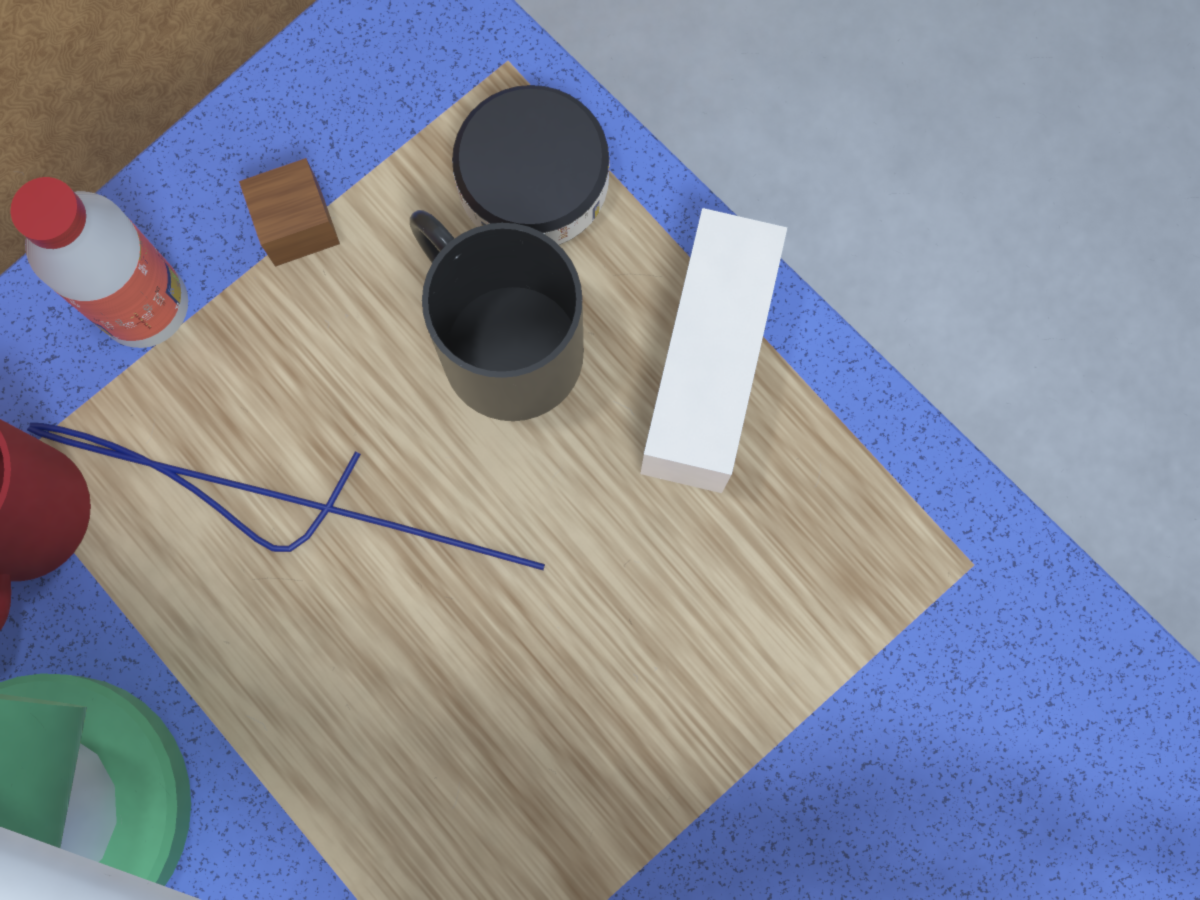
Next, the distance between the can seen at 532,162 and the block seen at 713,351. In millimetres, please. No need to be exact.
147 mm
Next, the distance between the point at 761,394 and the mug seen at 502,316. In millimetres, please. No need to be exact.
148 mm
Next, the distance between the point at 27,219 and the point at 546,219. In millimetres, please. No need to be exact.
262 mm
Next, the distance between the point at 797,237 and the point at 1083,856. In millimetres, please. No need to be exact.
844 mm
Next, the distance between the point at 448,747 and the point at 1090,508. In millimetres, please. No need to be exact.
875 mm
